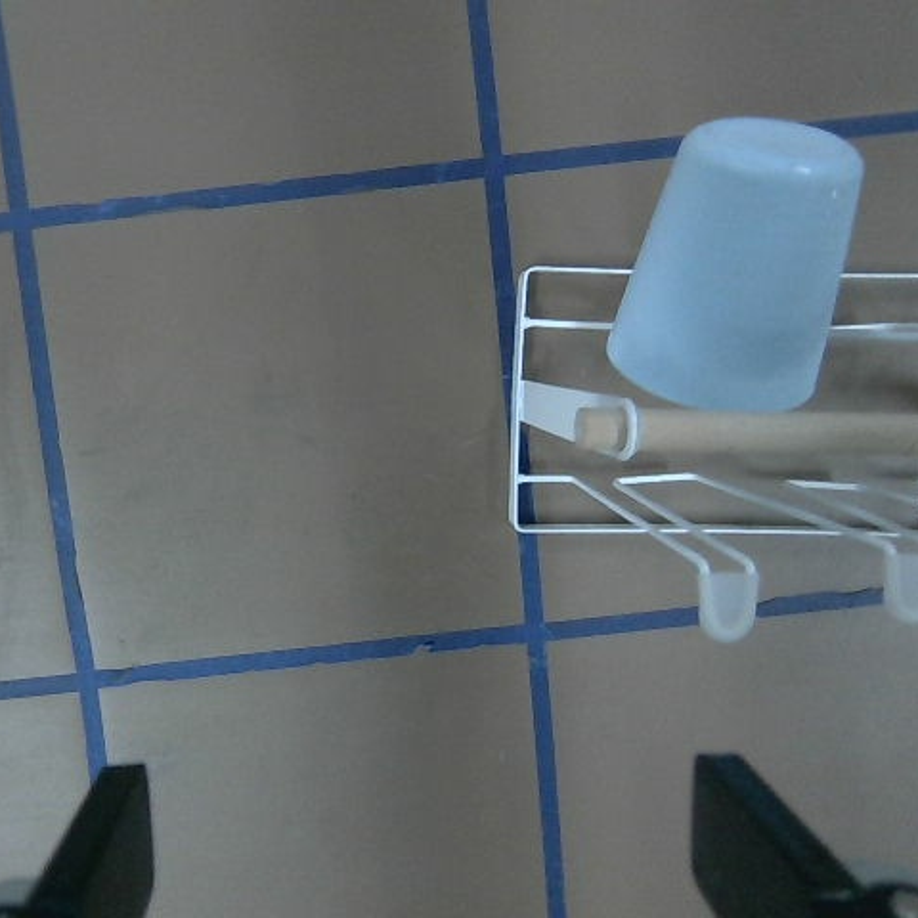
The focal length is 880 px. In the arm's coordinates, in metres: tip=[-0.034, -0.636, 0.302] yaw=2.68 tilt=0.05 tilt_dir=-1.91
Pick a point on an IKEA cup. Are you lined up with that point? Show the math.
IKEA cup: at (725, 310)
Spot straight below the gripper: (378, 542)
Offset right in the picture ≈ 0.113 m
Offset up in the picture ≈ 0.100 m
Picture right, in the arm's axes = (cos(yaw), sin(yaw)) = (cos(2.68), sin(2.68)) = (-0.895, 0.445)
Picture up, in the arm's axes = (-sin(yaw), cos(yaw)) = (-0.445, -0.895)
Move = offset right * picture right + offset up * picture up = 0.113 * (-0.895, 0.445) + 0.100 * (-0.445, -0.895) = (-0.146, -0.039) m
New position = tip + move = (-0.034, -0.636) + (-0.146, -0.039) = (-0.180, -0.675) m
Length of the move = sqrt((-0.146)^2 + (-0.039)^2) = 0.151 m
Lined up (within 0.02 m)? 0.151 >= 0.02, so no
